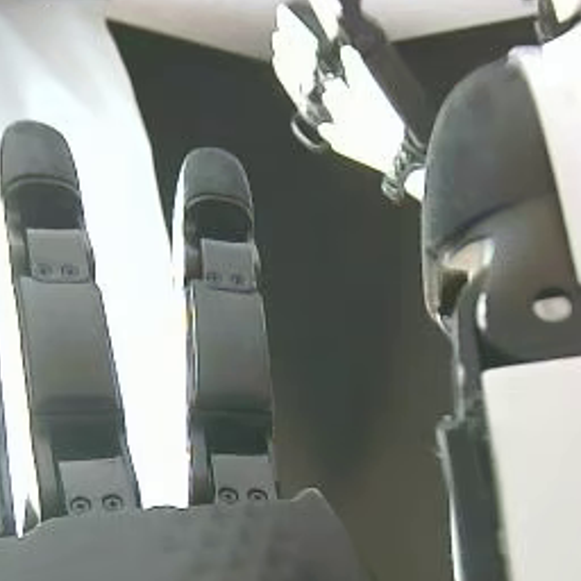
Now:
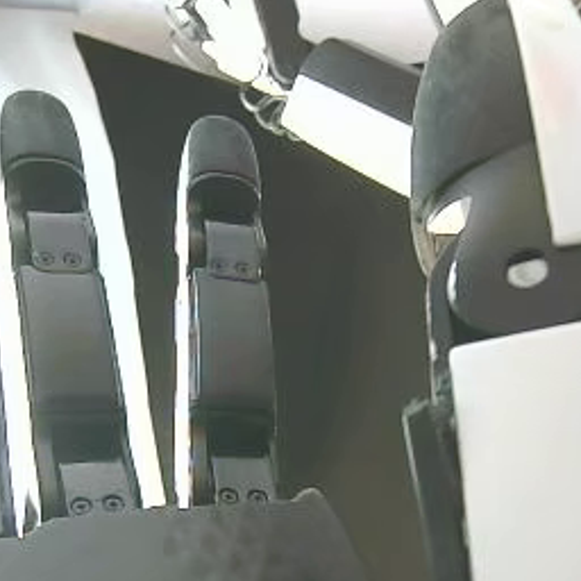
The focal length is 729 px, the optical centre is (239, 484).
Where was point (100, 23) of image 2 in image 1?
[133, 8]
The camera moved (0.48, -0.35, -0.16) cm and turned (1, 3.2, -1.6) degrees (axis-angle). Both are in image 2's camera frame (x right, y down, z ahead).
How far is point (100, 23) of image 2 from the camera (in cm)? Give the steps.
Same point in image 1: (133, 8)
Lens distortion: too large to triangulate
Depth by eye ≈ 61.7 cm
